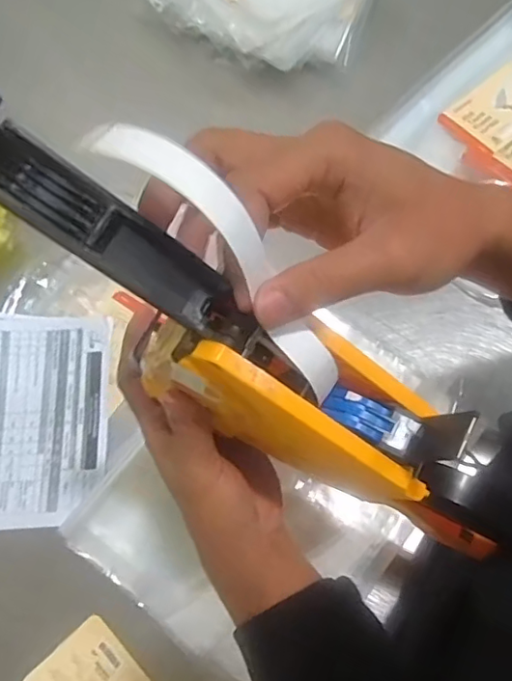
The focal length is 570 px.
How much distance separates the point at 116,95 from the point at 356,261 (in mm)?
647

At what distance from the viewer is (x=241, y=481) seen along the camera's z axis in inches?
12.30

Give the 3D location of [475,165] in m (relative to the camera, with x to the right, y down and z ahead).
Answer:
(0.245, -0.186, 0.616)

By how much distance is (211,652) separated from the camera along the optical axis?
0.471 m

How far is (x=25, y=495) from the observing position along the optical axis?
1.883 feet

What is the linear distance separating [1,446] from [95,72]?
0.465 metres

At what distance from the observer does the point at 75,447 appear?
585mm

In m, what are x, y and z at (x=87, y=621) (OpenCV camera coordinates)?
(-0.146, 0.257, 0.516)

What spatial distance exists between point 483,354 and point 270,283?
1.339 ft

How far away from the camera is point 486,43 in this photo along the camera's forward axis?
2.221 feet

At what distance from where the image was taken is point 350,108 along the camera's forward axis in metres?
0.734

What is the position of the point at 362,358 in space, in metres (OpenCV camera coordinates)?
(0.051, 0.010, 0.259)

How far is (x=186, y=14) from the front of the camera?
2.417 feet

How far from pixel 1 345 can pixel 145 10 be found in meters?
0.433

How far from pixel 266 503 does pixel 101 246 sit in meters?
0.187

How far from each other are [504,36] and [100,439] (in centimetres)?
64.2

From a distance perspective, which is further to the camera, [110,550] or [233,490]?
[110,550]

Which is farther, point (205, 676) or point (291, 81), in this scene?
point (291, 81)

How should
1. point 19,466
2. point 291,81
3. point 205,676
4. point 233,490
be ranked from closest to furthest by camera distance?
point 233,490, point 205,676, point 19,466, point 291,81

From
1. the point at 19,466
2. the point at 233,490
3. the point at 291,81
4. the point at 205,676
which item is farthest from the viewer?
the point at 291,81

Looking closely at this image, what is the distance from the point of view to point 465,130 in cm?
63.1

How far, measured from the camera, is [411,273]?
0.229 metres

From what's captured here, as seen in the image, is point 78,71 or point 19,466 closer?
point 19,466
